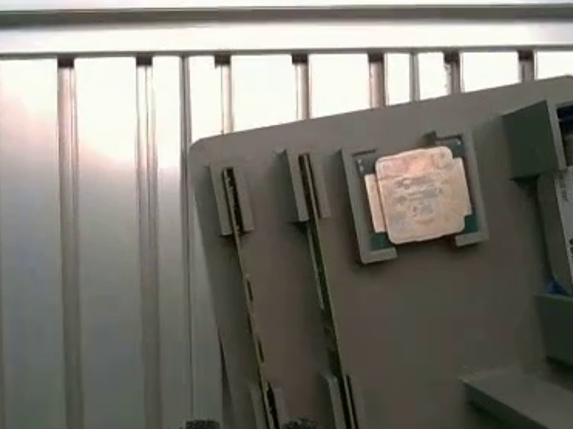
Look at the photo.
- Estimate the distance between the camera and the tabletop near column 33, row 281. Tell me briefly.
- About 295 millimetres.
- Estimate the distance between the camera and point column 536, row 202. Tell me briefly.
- About 325 millimetres.
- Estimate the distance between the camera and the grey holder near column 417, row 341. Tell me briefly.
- About 313 millimetres.
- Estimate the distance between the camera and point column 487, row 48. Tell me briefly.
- About 334 millimetres.
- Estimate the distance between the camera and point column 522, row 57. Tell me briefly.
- About 340 millimetres.
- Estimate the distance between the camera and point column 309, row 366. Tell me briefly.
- About 304 millimetres.
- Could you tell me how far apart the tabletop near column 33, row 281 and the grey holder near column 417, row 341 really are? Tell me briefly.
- 196 millimetres
